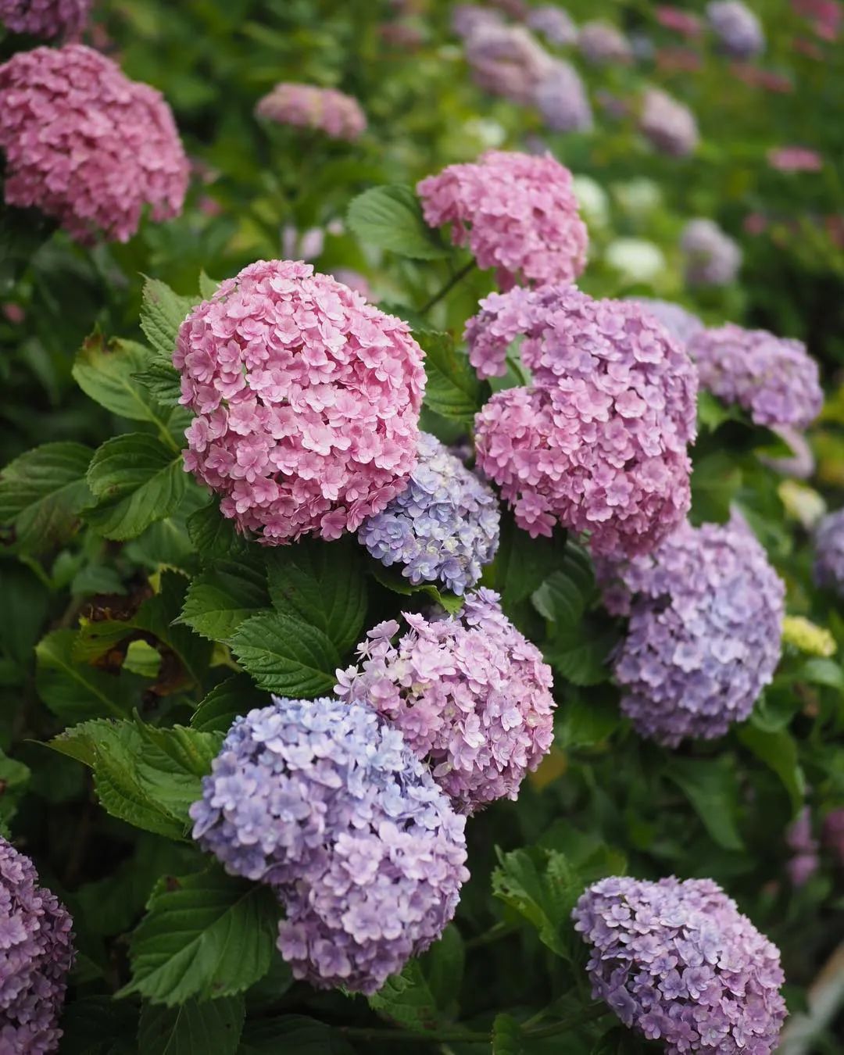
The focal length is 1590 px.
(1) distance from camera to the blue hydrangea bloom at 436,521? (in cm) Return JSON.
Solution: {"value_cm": 103.0}
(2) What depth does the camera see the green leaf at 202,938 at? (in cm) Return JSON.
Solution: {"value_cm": 89.3}
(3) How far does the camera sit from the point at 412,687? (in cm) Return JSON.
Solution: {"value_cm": 96.5}
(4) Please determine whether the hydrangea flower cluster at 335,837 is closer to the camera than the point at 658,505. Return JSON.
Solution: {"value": true}
